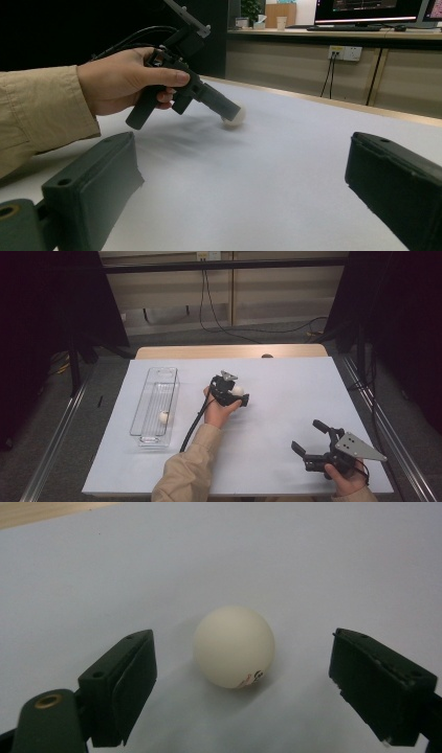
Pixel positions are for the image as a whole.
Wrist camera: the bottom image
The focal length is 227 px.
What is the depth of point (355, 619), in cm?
15.5
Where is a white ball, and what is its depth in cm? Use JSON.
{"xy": [234, 646], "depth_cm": 9.7}
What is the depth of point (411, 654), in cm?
14.3
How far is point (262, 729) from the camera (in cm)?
11.2
